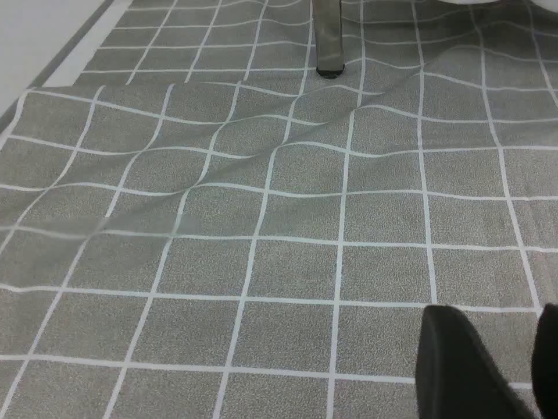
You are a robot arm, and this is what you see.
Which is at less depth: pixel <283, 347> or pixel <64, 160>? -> pixel <283, 347>
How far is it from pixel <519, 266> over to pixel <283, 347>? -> about 126 mm
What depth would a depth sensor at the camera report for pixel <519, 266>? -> about 263 mm
